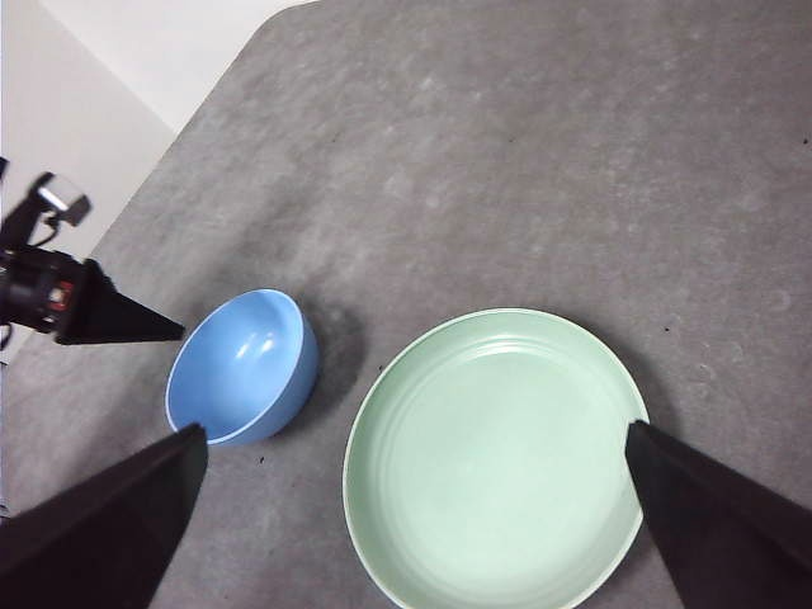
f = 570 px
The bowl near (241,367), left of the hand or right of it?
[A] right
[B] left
[B]
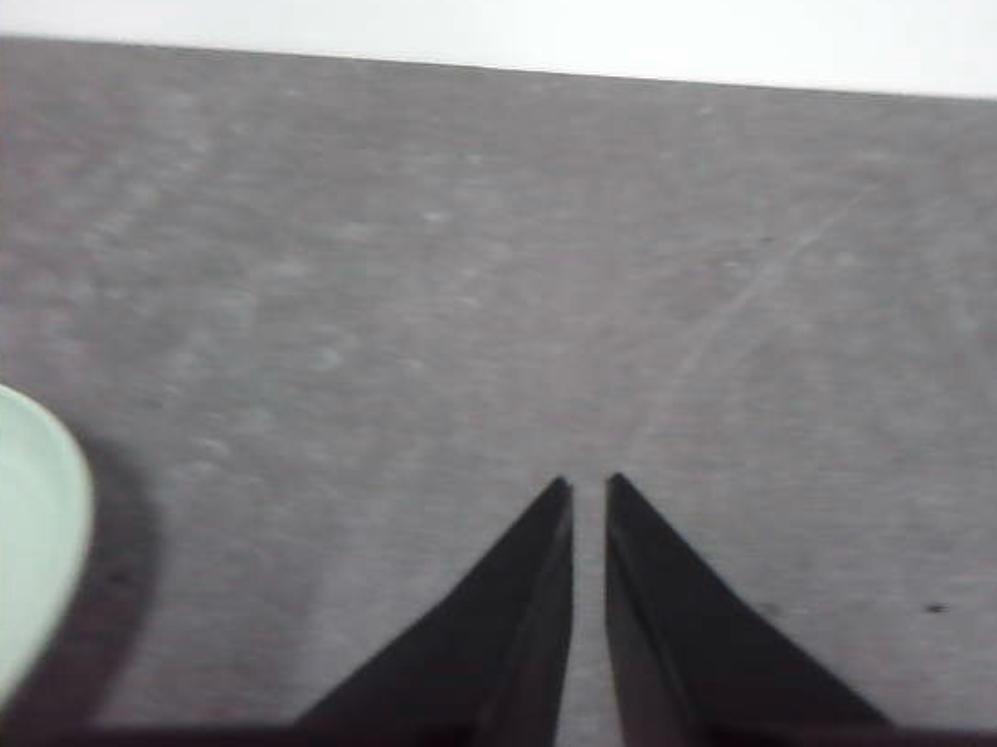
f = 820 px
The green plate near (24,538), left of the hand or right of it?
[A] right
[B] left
[B]
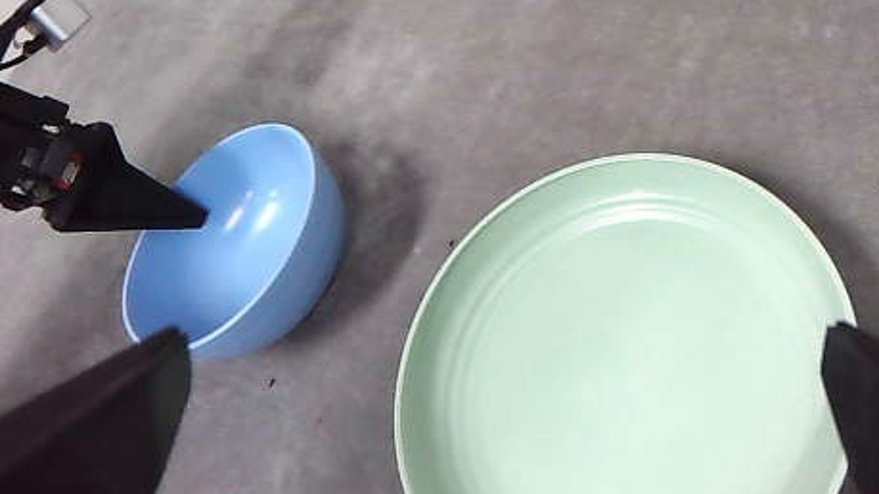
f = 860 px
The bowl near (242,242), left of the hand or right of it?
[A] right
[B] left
[B]
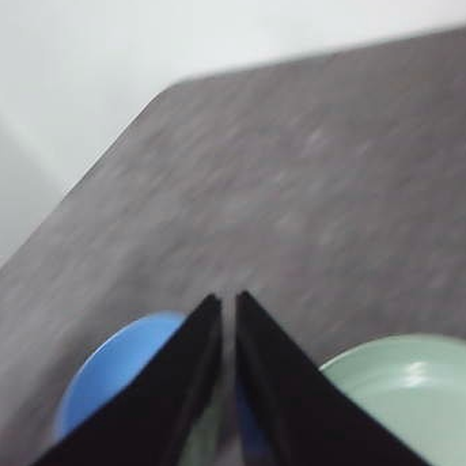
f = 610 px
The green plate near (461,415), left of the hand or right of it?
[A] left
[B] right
[B]
